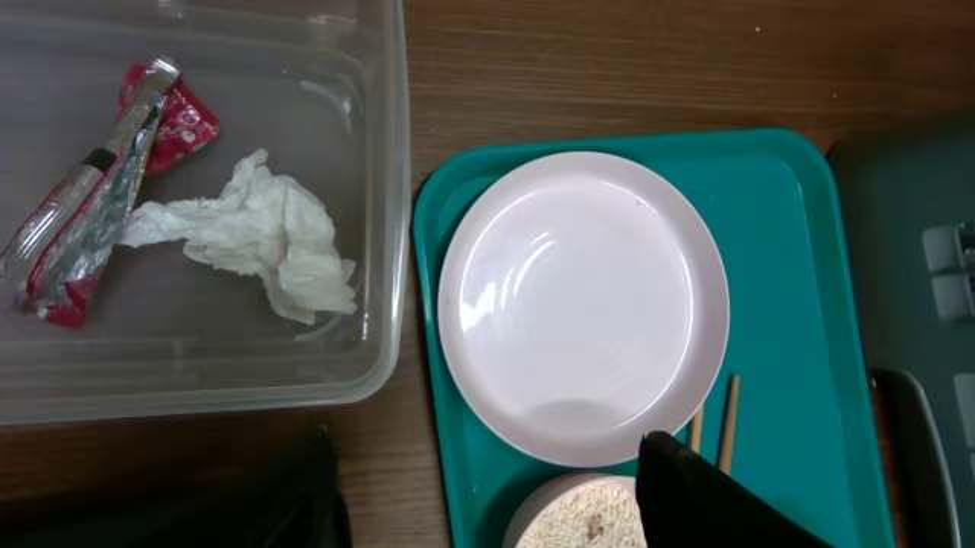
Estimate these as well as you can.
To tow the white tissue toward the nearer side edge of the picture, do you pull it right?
No.
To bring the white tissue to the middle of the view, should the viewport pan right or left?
Left.
